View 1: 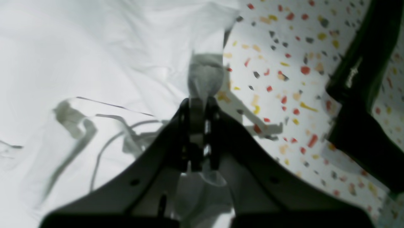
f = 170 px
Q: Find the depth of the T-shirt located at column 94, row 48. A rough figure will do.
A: About 211 mm.
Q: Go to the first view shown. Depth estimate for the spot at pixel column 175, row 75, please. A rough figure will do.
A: About 209 mm.
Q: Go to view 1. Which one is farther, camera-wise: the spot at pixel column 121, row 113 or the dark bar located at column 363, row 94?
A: The dark bar located at column 363, row 94.
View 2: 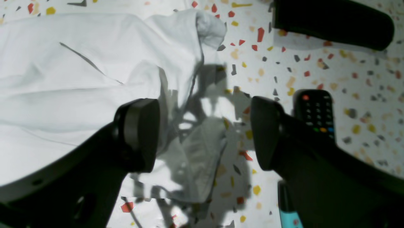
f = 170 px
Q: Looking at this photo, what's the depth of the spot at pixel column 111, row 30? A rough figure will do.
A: About 228 mm.
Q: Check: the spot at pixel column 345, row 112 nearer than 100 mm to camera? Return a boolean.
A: False
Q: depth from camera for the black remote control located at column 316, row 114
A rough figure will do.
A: About 220 mm.
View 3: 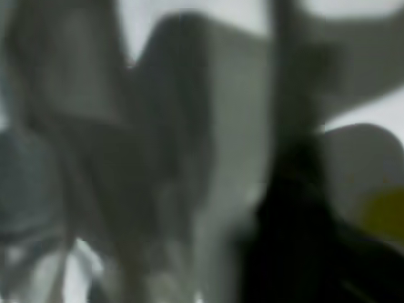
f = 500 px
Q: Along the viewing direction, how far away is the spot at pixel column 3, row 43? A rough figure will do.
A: About 109 mm.
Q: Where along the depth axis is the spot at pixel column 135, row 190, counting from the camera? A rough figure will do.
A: About 107 mm.
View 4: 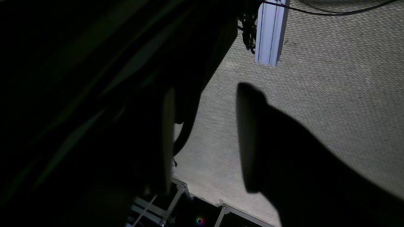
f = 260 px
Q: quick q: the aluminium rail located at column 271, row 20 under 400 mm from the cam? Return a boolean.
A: False
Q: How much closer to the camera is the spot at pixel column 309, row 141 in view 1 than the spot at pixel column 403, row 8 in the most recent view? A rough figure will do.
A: 246 mm.
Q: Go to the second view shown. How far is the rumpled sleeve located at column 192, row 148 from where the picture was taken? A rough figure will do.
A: About 220 mm.
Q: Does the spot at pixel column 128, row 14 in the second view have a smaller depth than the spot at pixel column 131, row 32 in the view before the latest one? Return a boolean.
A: False
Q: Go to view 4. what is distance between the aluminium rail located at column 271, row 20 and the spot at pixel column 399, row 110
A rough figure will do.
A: About 427 mm.
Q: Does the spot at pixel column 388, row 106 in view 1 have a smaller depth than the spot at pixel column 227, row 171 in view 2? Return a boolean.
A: False
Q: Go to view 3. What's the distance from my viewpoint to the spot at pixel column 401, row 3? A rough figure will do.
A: About 106 mm.
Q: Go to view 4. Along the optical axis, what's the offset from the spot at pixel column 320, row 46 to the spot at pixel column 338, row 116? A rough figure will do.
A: About 132 mm.
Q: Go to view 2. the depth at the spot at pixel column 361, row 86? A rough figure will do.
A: About 250 mm.
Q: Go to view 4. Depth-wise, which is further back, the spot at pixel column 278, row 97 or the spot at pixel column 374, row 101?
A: The spot at pixel column 278, row 97.
